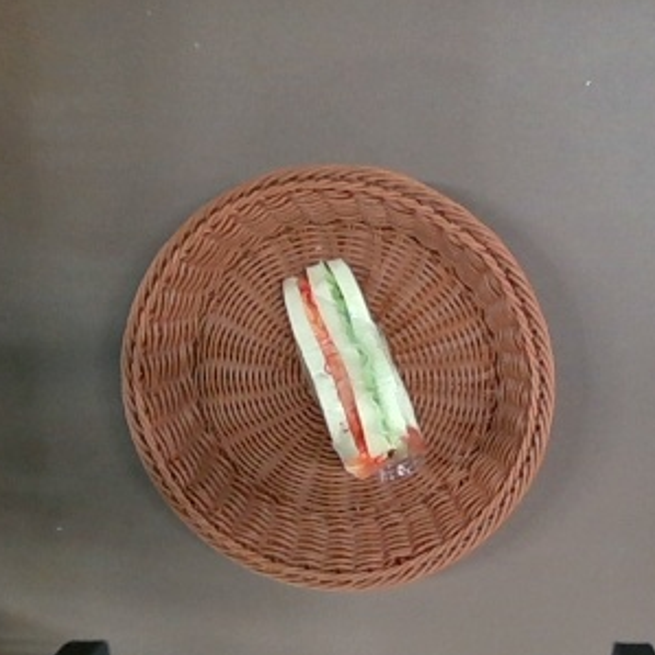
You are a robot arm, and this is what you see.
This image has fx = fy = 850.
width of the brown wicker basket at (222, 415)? Roughly 290 millimeters.
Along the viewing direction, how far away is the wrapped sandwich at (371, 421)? It's 507 millimeters away.
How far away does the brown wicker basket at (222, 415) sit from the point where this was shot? About 621 millimeters.
